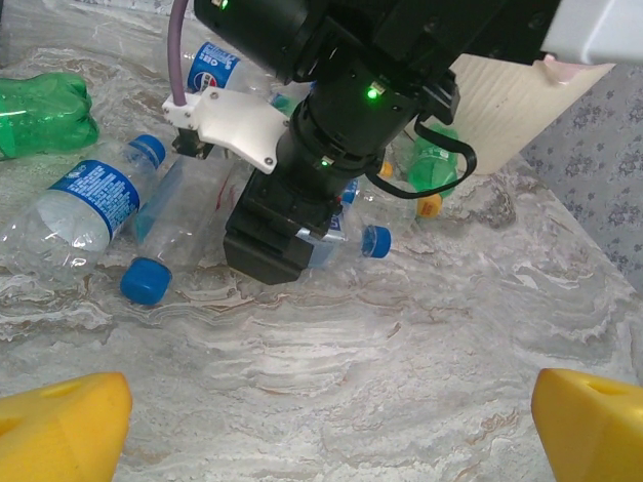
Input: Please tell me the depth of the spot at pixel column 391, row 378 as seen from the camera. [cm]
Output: 35.6
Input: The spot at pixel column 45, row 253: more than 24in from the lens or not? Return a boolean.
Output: False
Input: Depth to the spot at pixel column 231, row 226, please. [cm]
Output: 27.1
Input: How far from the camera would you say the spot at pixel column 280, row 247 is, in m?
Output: 0.280
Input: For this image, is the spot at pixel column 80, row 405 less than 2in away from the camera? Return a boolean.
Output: False
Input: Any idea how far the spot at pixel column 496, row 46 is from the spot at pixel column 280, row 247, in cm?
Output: 17.5
